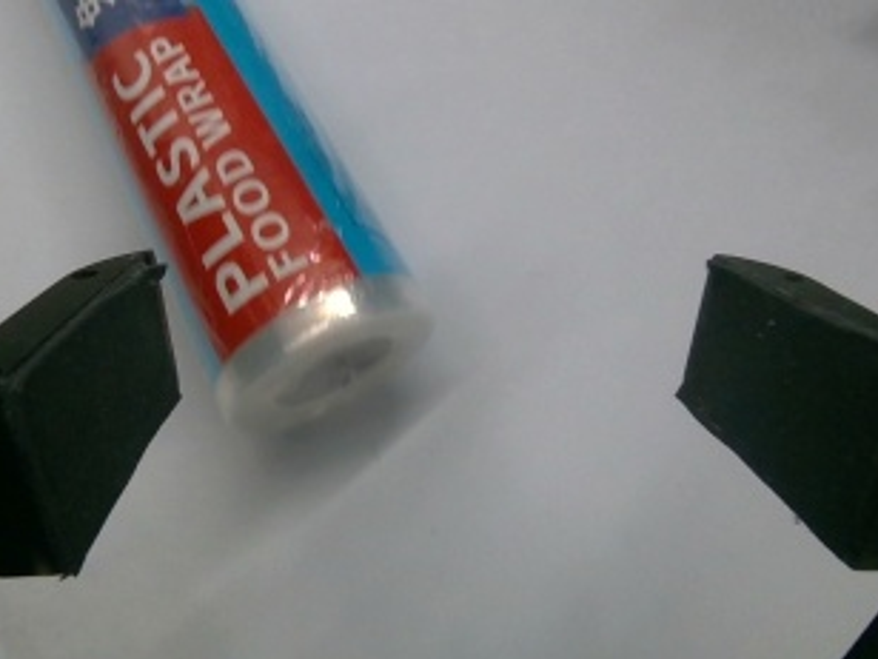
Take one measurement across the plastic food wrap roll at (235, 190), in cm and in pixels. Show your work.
True size ~ 4.5 cm
Endpoints: (161, 221), (327, 153)
Apparent size = sqrt((327 - 161)**2 + (221 - 153)**2) = 179 px
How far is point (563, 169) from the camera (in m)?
0.229
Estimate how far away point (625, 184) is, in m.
0.229
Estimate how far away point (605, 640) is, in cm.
16.8
